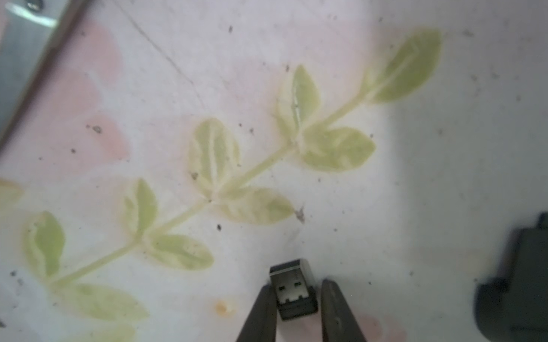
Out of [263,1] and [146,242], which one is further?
[146,242]

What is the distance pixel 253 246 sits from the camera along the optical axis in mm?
95

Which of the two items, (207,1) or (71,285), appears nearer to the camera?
(207,1)

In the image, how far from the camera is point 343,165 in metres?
0.082

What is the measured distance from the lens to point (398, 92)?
0.073 metres

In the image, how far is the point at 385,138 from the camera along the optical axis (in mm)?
77

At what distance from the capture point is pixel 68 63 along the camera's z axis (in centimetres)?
8.0

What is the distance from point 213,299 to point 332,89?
87 millimetres

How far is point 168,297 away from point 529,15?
0.490 feet

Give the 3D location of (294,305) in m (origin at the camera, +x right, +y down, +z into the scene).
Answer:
(0.008, 0.046, 0.096)

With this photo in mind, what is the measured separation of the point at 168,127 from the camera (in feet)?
0.273

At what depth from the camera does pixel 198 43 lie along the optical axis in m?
0.074

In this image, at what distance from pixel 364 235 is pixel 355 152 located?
0.029 meters

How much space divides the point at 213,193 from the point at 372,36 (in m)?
0.069

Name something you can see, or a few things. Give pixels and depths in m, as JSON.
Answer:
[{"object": "receiver", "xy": [293, 295], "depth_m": 0.095}, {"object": "mat", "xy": [446, 130], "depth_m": 0.075}]

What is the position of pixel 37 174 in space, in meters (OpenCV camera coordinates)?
(-0.080, 0.001, 0.093)

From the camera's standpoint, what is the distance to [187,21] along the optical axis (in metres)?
0.073
